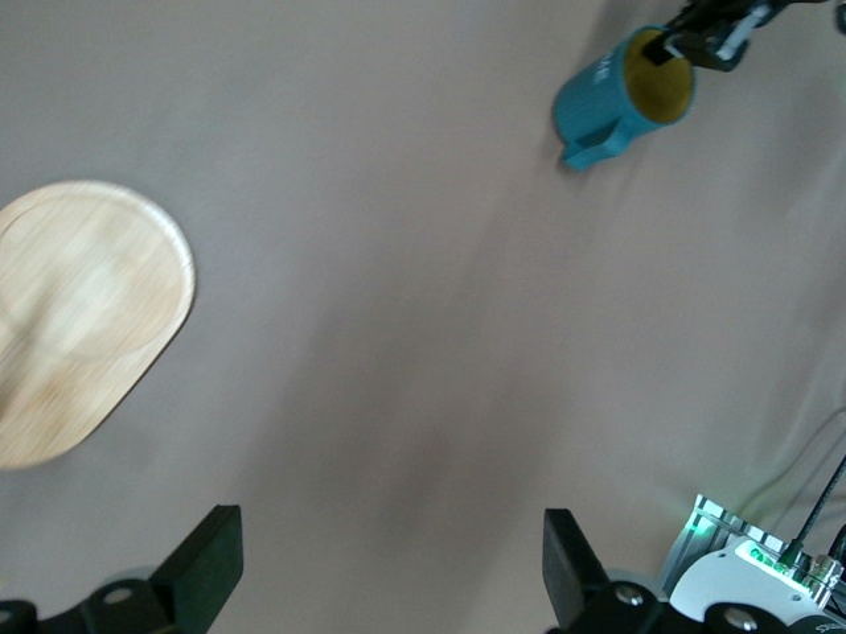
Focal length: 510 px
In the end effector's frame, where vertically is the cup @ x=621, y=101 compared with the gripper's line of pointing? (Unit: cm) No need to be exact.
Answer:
22 up
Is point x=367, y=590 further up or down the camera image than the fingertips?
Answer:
down
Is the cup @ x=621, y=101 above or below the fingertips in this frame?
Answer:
above
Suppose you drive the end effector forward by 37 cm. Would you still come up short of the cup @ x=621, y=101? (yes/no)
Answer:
no
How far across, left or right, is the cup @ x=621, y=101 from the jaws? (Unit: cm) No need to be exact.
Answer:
17 to the right
